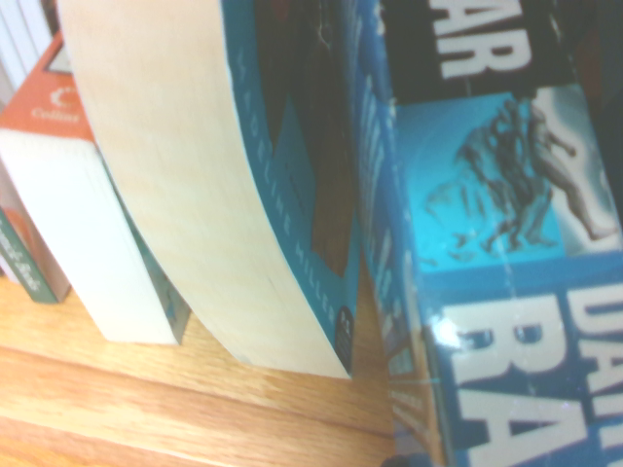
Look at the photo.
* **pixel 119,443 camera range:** 15.9 centimetres
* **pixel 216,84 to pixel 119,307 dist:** 8.2 centimetres
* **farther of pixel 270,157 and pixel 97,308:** Pixel 97,308
